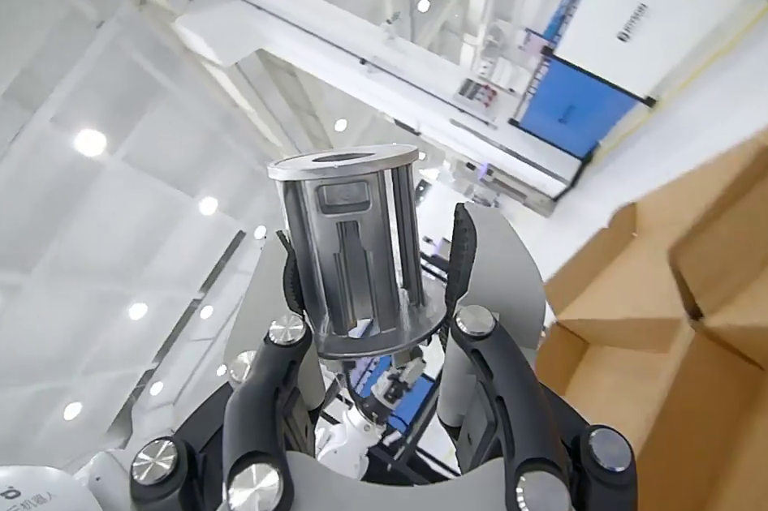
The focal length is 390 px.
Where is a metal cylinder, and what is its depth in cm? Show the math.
Position in the image: (348, 241)
Opposite edges: (297, 262), (418, 242)
Apparent span = sqrt((418 - 297)^2 + (262 - 242)^2) = 123 px
Physical span ≈ 3.5 cm
Distance = focal length * physical span / apparent span = 390 * 3.5 / 123 = 11.1 cm
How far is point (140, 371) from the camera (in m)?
4.401
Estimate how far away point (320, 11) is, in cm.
351.1
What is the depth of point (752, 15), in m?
2.197
